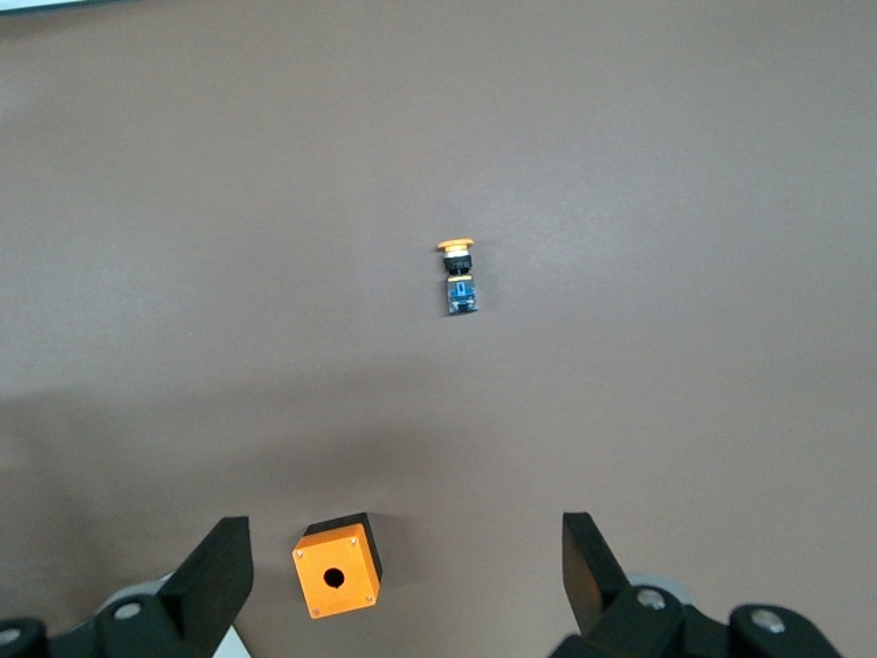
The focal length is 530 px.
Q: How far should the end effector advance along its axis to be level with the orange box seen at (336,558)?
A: The along-axis distance from the fingertips to the orange box seen at (336,558) works out to 36.3cm.
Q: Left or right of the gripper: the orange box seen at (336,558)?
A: With respect to the fingers, the orange box seen at (336,558) is located on the left.
